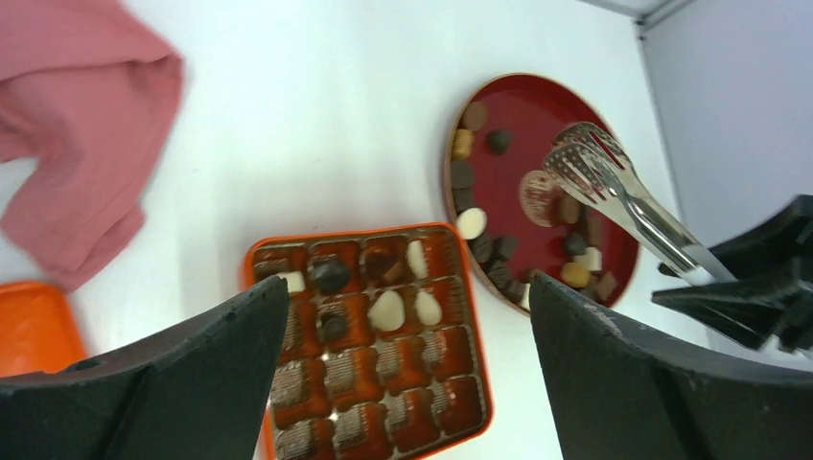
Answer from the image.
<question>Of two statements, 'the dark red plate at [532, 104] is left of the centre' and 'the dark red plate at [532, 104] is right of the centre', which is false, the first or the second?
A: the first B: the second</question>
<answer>A</answer>
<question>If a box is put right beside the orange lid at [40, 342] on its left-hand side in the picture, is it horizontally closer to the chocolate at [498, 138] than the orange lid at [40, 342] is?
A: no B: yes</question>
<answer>A</answer>
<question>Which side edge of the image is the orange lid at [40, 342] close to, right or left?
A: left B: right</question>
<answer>A</answer>
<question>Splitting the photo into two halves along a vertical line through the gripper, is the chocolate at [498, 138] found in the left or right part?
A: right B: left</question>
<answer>A</answer>
